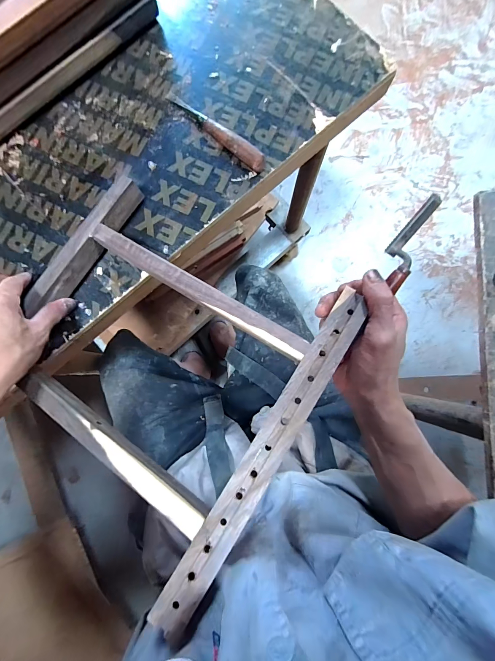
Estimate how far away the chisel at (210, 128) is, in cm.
38.5
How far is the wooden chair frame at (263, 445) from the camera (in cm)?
29.5
